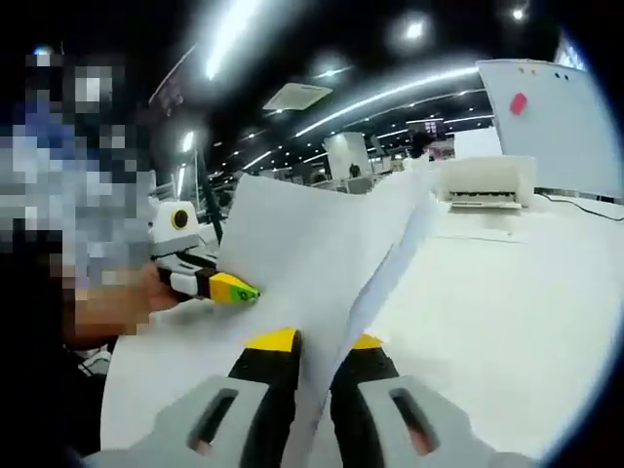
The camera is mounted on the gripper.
Camera distance of point (x=225, y=245)? Tell me briefly. In camera coordinates, point (x=225, y=245) has a depth of 19.9 cm.
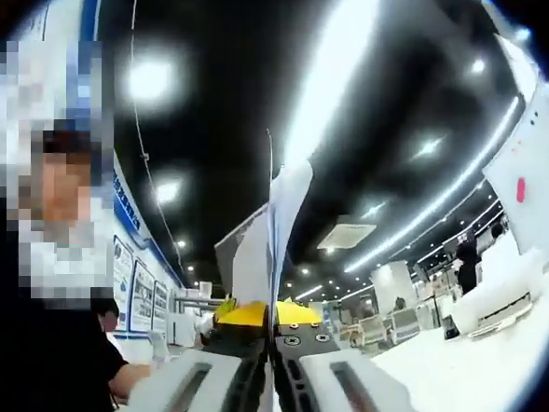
Camera distance of point (x=143, y=167)? Tell me briefly. In camera coordinates, point (x=143, y=167) has a depth of 220.9 cm.
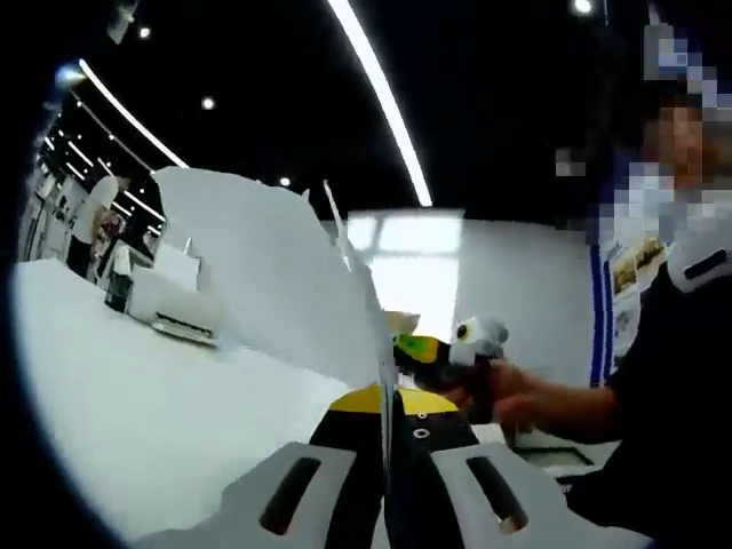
Camera distance of point (x=562, y=337)? Tell me briefly. In camera coordinates, point (x=562, y=337) has a depth of 192.8 cm.
